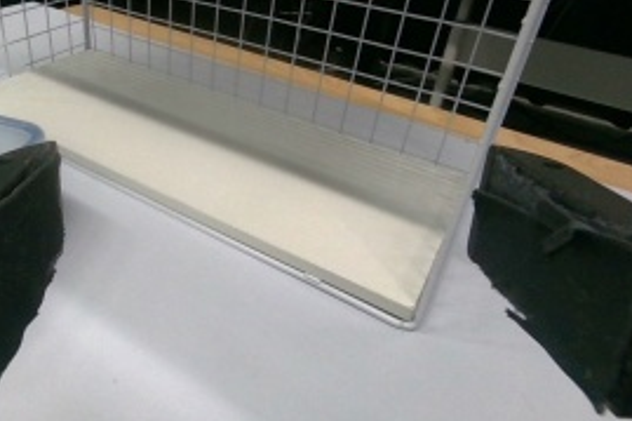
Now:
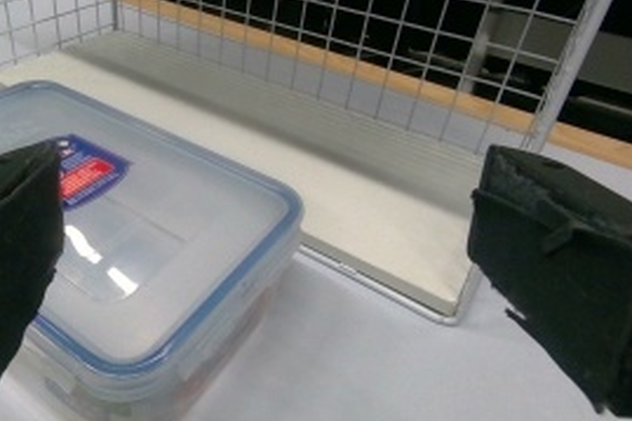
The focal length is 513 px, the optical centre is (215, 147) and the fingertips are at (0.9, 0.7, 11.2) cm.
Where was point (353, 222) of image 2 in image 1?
[316, 232]
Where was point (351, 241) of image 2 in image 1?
[314, 250]
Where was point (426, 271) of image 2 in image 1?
[387, 279]
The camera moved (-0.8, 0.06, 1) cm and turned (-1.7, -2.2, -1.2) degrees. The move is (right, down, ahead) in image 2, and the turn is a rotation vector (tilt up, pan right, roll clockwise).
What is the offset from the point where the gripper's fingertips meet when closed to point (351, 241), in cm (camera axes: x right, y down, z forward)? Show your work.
Same point in image 1: (314, 250)
Lens distortion: small
With the camera's turn undone = (314, 250) rotated by (1.7, 2.2, 1.2) degrees = (332, 237)
Parallax in x = 332 - 351 = -19 px
Pixels from centre = 332 - 215 = 117 px
Depth = (focal length × move right - pixels from centre × move ahead) / parallax = (513 × (-0.8) - 117 × 1) / (-19) = (-410.4 - 117) / (-19) = -527.4 / (-19) = 27.8 cm
Right of the camera = (x - centre x) × depth / focal length = (351 - 215) × 27.8 / 513 = 7.4 cm
Down from the camera = (y - centre y) × depth / focal length = (241 - 147) × 27.8 / 513 = 5.1 cm
From the fingertips = (right, down, depth) - fingertips = (7.4, 5.1, 27.8) - (0.9, 0.7, 11.2) = (6.5, 4.4, 16.6) cm
Between the fingers? no
